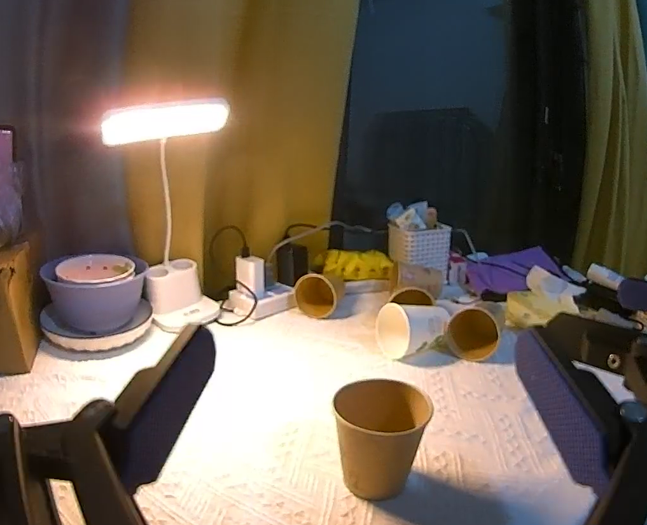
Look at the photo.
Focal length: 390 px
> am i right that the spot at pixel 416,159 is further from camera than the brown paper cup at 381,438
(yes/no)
Yes.
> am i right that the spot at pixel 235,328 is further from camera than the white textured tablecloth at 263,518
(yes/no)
Yes.
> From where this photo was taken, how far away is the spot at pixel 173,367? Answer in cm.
Looks like 9.4 cm.
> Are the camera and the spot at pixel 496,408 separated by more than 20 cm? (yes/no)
Yes.
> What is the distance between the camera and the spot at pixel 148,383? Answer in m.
Somewhere near 0.086 m.
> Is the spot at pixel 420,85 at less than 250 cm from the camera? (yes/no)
Yes.
